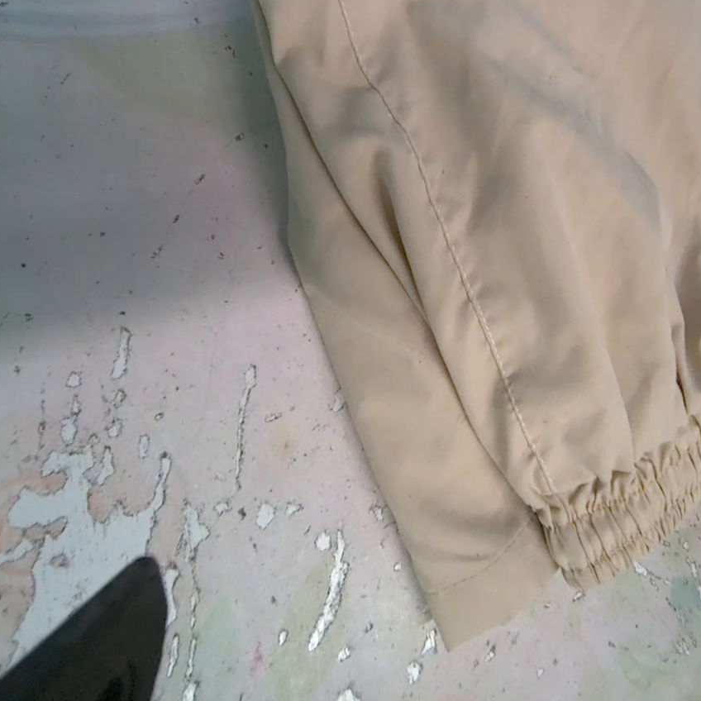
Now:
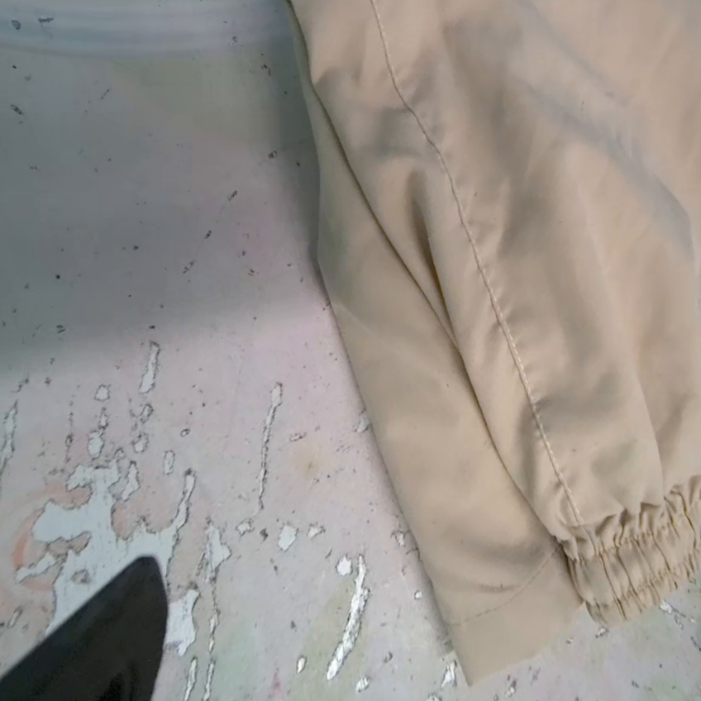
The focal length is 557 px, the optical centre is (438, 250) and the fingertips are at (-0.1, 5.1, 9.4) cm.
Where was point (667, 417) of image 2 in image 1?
[636, 387]
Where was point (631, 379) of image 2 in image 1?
[601, 350]
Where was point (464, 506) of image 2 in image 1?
[440, 479]
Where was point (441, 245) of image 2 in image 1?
[410, 223]
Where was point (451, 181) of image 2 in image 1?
[418, 159]
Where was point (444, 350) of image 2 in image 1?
[416, 328]
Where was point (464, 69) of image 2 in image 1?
[429, 46]
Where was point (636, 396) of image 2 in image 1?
[606, 367]
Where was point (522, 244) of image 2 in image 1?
[490, 220]
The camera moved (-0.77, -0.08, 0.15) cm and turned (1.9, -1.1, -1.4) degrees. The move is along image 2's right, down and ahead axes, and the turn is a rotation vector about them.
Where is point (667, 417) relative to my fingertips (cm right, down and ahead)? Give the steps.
Same point in image 1: (636, 387)
Lens distortion: small
Corrected for the turn = (636, 387) rotated by (-1.9, 1.1, 1.4) degrees = (646, 413)
Disparity in x = 646 − 667 = -21 px
Pixels from centre = 646 − 438 = 208 px
Depth = (focal length × move right − pixels from centre × move ahead) / disparity = (557 × (-0.77) − 208 × 0.15) / (-21) = (-428.89 − 31.2) / (-21) = -460.09 / (-21) = 21.9 cm
Right of the camera ≈ 9.0 cm
Down from the camera ≈ 6.1 cm
From the fingertips = (right, down, depth) − fingertips = (9.0, 6.1, 21.9) − (-0.1, 5.1, 9.4) = (9.1, 1.0, 12.5) cm
Between the fingers? no
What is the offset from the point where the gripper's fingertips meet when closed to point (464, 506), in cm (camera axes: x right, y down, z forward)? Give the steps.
Same point in image 1: (440, 479)
Lens distortion: small
Corrected for the turn = (440, 479) rotated by (-1.9, 1.1, 1.4) degrees = (445, 501)
Disparity in x = 445 − 464 = -19 px
Pixels from centre = 445 − 438 = 7 px
Depth = (focal length × move right − pixels from centre × move ahead) / disparity = (557 × (-0.77) − 7 × 0.15) / (-19) = (-428.89 − 1.05) / (-19) = -429.94 / (-19) = 22.6 cm
Right of the camera ≈ 1.1 cm
Down from the camera ≈ 9.6 cm
From the fingertips = (right, down, depth) − fingertips = (1.1, 9.6, 22.6) − (-0.1, 5.1, 9.4) = (1.2, 4.5, 13.2) cm
Between the fingers? no
